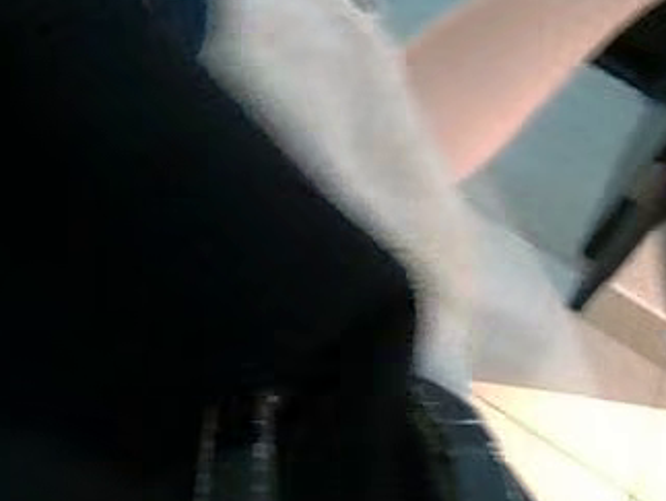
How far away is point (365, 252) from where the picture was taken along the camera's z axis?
83 mm

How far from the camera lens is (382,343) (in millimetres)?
83

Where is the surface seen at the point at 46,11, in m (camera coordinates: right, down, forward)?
(-0.025, -0.020, 0.071)

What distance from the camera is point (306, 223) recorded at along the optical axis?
0.081m

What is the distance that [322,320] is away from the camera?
0.082m

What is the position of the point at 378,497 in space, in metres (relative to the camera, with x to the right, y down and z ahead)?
(0.004, 0.024, 0.081)

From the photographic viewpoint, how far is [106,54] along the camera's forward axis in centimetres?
7.3

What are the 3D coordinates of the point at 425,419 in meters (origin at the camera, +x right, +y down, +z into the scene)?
(0.009, 0.017, 0.083)

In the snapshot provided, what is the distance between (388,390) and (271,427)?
12 millimetres

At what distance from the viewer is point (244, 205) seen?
80 millimetres

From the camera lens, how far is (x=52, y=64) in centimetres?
7.2

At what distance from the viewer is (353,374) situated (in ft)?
0.273

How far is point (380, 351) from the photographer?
83 mm
